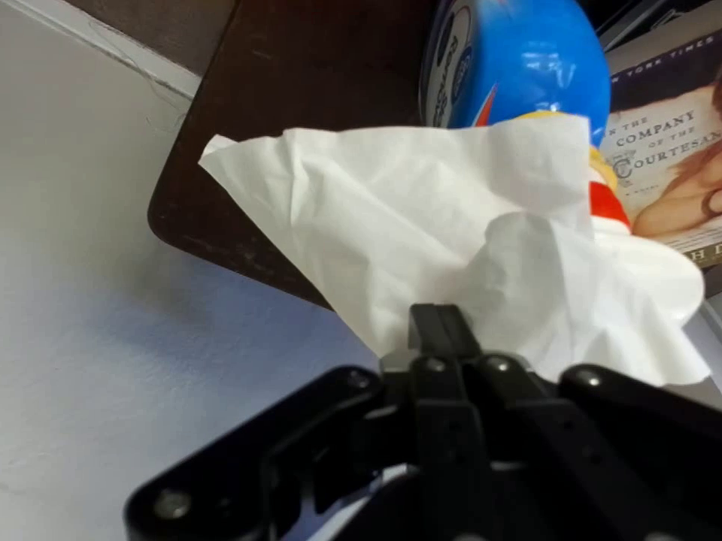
[request] I'd like the distance from the camera to the white tissue @ <395, 218>. [inches]
[reply] It's roughly 7.4 in from the lens.
[request] Along the viewing direction, how far away is the surface at <298, 107>, in inches?
[reply] About 16.2 in from the camera.
[request] Please tell me the depth of the surface at <148, 31> as seen from the camera. [inches]
[reply] 44.8 in.
[request] Camera-to-surface at <432, 37> range, in inches?
[reply] About 14.3 in from the camera.
